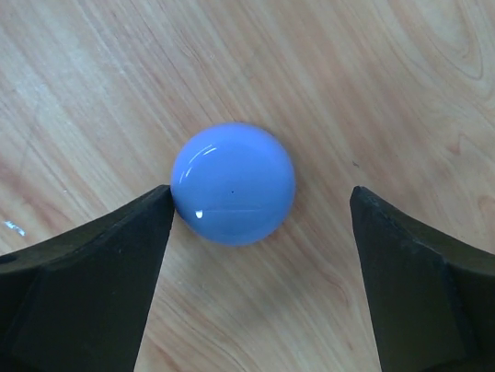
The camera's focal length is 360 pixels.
What gripper opening do I need for the lilac case?
Answer:
48 mm.
Checking: how far is the lilac case from my camera right now?
Answer:
135 mm.
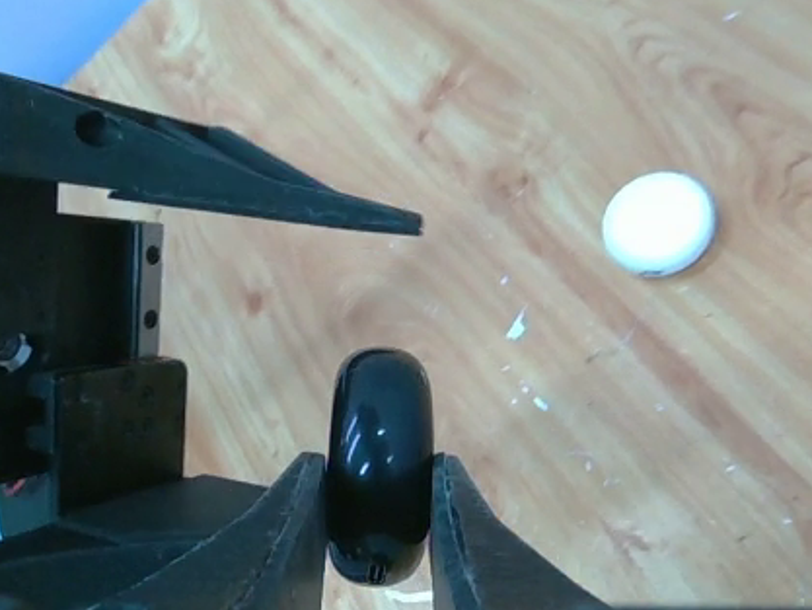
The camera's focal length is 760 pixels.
What gripper opening do I need for the white case seen at (661,225)?
Answer:
50 mm.
Checking: how far is the black round case seen at (382,466) from my camera right now?
Answer:
137 mm.
